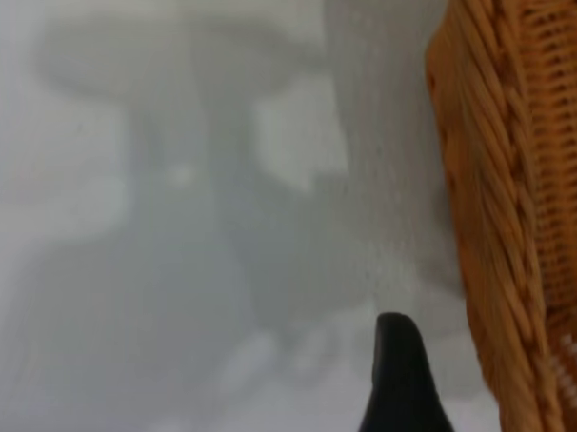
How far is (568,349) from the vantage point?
0.831ft

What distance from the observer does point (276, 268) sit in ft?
0.814

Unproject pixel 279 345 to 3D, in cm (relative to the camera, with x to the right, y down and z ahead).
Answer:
(-0.4, 5.7, 25.3)

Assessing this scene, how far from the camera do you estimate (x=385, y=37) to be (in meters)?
0.245

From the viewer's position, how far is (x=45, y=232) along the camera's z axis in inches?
8.97

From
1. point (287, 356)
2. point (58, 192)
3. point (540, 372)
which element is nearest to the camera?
point (540, 372)

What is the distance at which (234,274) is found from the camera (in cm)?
24.5

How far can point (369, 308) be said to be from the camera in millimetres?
259

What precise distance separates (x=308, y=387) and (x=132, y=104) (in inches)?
5.56

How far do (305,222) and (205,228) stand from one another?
4.2 centimetres

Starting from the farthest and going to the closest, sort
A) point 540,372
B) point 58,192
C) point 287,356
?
point 287,356, point 58,192, point 540,372

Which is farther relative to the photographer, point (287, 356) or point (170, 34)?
point (287, 356)

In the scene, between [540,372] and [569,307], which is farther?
[569,307]

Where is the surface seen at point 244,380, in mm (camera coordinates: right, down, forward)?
(-19, 71, 251)

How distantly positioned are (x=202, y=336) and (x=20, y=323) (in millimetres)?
70

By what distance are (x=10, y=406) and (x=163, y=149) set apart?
119mm

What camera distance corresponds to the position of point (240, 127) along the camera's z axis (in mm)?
238

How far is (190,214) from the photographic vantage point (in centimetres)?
23.8

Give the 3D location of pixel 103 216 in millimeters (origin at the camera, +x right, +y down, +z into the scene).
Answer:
(-73, 0, 231)

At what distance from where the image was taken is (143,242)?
0.773 ft

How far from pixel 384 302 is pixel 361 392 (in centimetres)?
4.3

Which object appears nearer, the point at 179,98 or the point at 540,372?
the point at 540,372

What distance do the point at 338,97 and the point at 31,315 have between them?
15.1 centimetres
